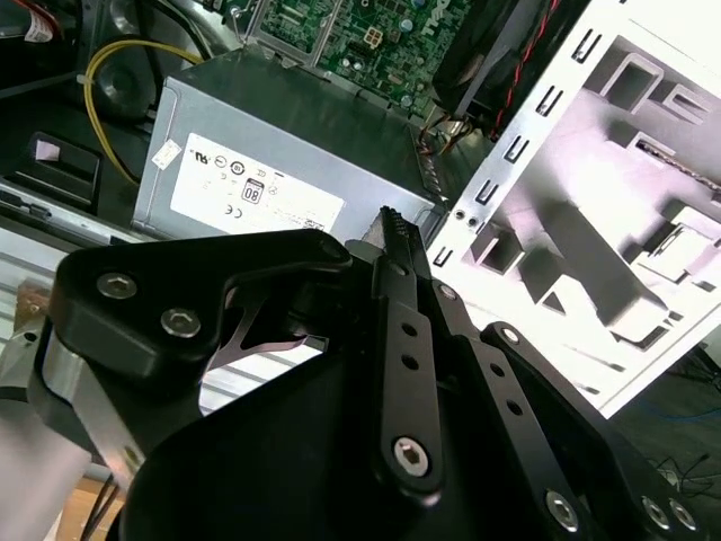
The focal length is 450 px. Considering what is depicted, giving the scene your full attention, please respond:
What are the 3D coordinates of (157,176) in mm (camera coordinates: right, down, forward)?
(-98, -44, 214)

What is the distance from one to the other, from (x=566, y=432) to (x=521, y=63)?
5.63 inches

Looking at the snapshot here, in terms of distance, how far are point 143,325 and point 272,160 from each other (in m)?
0.149

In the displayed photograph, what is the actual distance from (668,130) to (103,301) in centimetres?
40.5

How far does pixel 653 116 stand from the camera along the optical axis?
0.336m

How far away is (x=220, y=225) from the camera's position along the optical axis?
0.746 ft

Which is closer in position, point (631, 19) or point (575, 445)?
point (575, 445)

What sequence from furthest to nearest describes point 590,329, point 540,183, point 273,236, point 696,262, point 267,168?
point 590,329 → point 696,262 → point 540,183 → point 267,168 → point 273,236

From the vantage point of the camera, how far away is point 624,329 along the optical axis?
10.64 inches

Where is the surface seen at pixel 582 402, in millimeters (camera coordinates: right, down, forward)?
(51, 31, 101)

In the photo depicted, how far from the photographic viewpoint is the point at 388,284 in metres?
0.114

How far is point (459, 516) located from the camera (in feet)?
0.220

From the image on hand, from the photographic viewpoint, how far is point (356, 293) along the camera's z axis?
0.389 ft

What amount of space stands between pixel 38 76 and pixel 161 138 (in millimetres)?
156

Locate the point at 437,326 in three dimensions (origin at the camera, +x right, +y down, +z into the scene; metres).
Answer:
(0.020, 0.015, 0.114)

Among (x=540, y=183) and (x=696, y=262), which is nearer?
(x=540, y=183)

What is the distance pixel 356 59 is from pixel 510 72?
15.8 centimetres

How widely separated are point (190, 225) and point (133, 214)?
0.029 meters

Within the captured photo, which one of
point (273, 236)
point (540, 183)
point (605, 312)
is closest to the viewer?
point (273, 236)

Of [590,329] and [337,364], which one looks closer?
[337,364]

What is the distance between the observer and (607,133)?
345 millimetres

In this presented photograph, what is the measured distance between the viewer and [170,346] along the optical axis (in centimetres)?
7.1

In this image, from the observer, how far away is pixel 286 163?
0.687 ft
